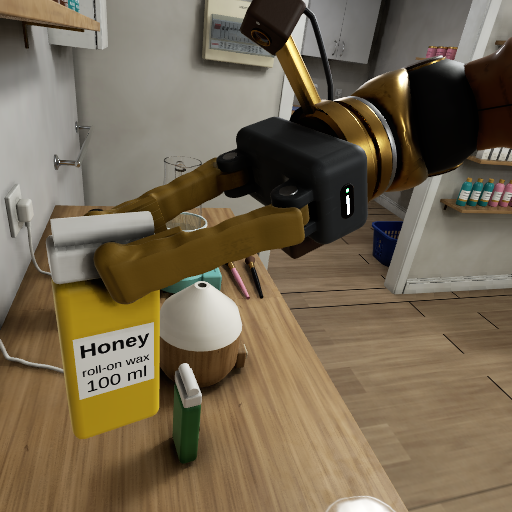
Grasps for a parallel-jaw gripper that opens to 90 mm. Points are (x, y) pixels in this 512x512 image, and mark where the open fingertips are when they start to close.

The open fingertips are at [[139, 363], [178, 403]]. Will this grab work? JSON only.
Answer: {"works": false, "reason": "finger_hits_object"}

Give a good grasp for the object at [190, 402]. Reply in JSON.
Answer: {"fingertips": [[160, 404], [210, 389]]}

